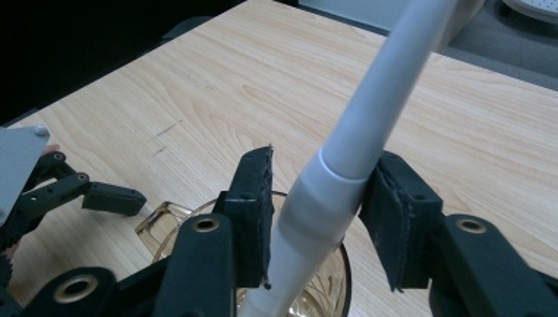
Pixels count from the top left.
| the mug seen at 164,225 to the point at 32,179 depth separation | 3.8 cm |
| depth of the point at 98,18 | 125.1 cm |
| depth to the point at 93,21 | 123.7 cm |
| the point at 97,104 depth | 36.3 cm |
